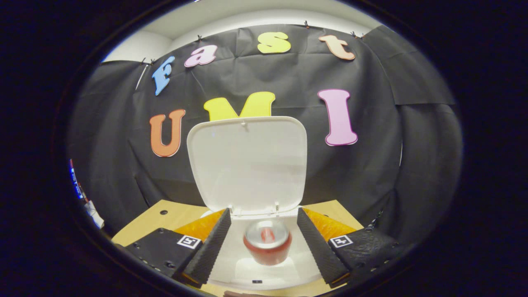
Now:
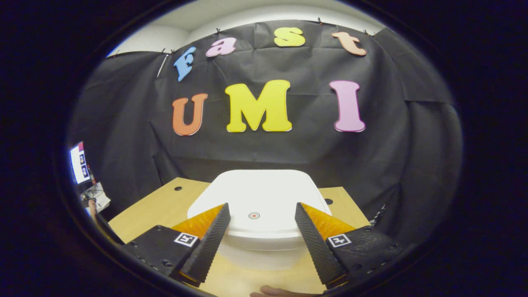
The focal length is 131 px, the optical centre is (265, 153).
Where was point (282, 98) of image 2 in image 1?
[267, 113]
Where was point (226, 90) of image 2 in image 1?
[204, 106]
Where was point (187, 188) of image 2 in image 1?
[173, 212]
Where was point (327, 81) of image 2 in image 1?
[315, 90]
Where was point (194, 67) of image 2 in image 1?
[172, 78]
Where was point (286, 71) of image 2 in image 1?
[270, 82]
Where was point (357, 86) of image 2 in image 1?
[347, 94]
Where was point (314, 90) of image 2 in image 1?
[301, 101]
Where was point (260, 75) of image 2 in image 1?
[242, 87]
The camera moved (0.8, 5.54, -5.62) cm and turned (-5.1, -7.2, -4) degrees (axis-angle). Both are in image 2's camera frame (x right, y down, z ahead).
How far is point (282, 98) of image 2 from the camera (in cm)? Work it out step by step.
In image 1: (267, 113)
Lens distortion: too large to triangulate
Estimated depth ≈ 59.2 cm
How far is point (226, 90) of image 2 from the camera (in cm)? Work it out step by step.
In image 1: (204, 106)
Lens distortion: too large to triangulate
Estimated depth ≈ 63.3 cm
